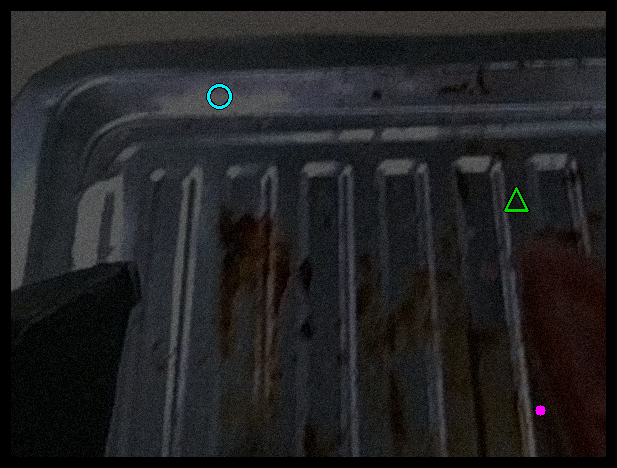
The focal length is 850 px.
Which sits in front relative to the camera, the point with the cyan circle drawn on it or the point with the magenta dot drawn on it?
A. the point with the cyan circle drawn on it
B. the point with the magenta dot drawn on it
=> B
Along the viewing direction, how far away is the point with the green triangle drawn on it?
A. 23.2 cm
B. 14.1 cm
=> B
